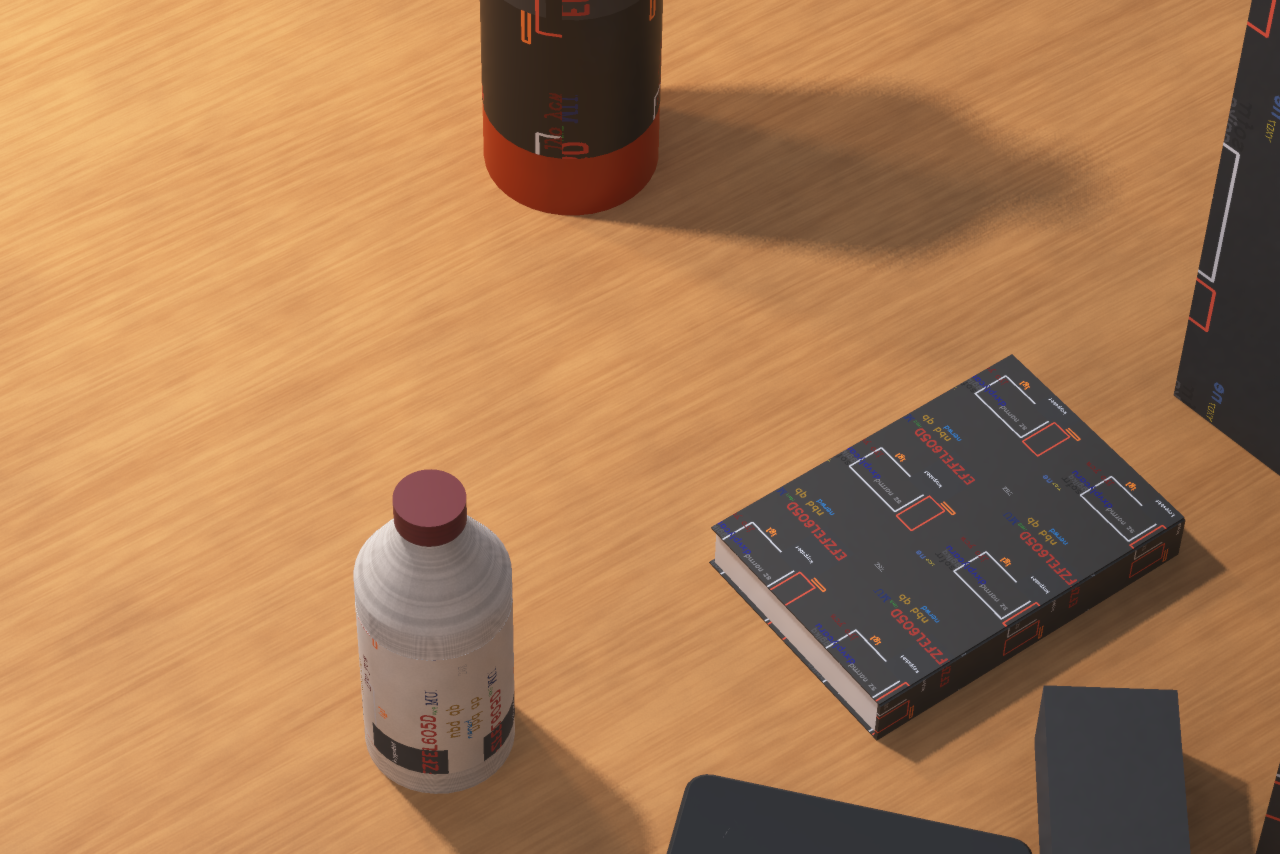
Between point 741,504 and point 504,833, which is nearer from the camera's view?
point 504,833

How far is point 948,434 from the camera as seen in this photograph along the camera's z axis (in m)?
1.67

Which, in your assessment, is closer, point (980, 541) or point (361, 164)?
point (980, 541)

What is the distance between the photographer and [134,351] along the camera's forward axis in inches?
68.18

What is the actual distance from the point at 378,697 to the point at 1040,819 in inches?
11.37

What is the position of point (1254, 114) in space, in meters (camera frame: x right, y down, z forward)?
(0.265, -0.135, 1.566)

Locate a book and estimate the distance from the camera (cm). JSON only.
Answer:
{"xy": [945, 544], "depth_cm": 163.1}

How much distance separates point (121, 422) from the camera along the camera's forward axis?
5.588ft

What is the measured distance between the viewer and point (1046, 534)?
163.5 cm

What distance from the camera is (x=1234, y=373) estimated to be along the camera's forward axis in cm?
167.7

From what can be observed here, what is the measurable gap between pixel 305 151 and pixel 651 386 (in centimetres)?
23.1

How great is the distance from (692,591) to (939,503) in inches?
4.69

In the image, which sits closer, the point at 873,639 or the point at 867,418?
the point at 873,639

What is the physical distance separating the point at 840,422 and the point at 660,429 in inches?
3.35

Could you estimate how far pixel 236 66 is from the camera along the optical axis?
185.7cm

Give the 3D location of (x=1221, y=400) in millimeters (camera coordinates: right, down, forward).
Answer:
(272, -12, 1696)

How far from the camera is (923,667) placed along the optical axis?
1586 millimetres

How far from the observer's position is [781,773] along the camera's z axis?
1.58m
